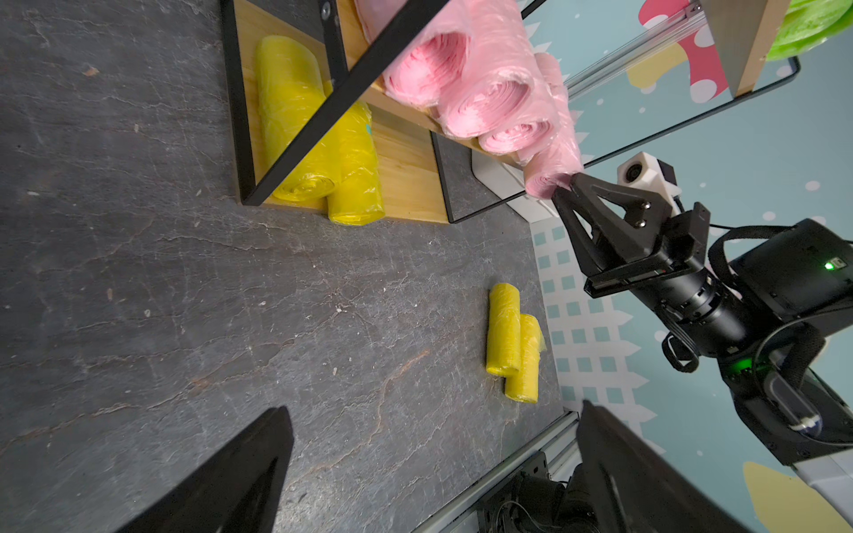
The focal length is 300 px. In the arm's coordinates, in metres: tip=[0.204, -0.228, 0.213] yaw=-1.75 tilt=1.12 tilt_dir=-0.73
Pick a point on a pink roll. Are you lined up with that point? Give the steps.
Pink roll: pixel (463, 108)
Going straight down, the gripper lands at: (234, 411)
Gap right in the picture ≈ 0.034 m
Gap up in the picture ≈ 0.162 m
Picture right, in the arm's axes = (cos(yaw), sin(yaw)) = (cos(-1.75), sin(-1.75)) = (-0.178, -0.984)
Picture up, in the arm's axes = (-sin(yaw), cos(yaw)) = (0.984, -0.178)
Move = gap right × picture right + gap up × picture up = 0.034 × (-0.178, -0.984) + 0.162 × (0.984, -0.178) = (0.153, -0.062) m
Target = tip + move = (0.204, -0.228) + (0.153, -0.062) = (0.357, -0.290) m
Distance to move = √(0.153² + (-0.062)²) = 0.165 m
Lined up (within 0.02 m)? 0.165 ≥ 0.02, so no
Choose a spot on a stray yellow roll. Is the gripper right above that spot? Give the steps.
Stray yellow roll: pixel (522, 383)
Going straight down, the gripper lands at: (234, 411)
Gap right in the picture ≈ 0.375 m
Gap up in the picture ≈ 0.024 m
Picture right, in the arm's axes = (cos(yaw), sin(yaw)) = (cos(-1.75), sin(-1.75)) = (-0.178, -0.984)
Picture up, in the arm's axes = (-sin(yaw), cos(yaw)) = (0.984, -0.178)
Move = gap right × picture right + gap up × picture up = 0.375 × (-0.178, -0.984) + 0.024 × (0.984, -0.178) = (-0.043, -0.373) m
Target = tip + move = (0.204, -0.228) + (-0.043, -0.373) = (0.161, -0.601) m
Distance to move = √((-0.043)² + (-0.373)²) = 0.375 m
Lined up (within 0.02 m)? 0.375 ≥ 0.02, so no
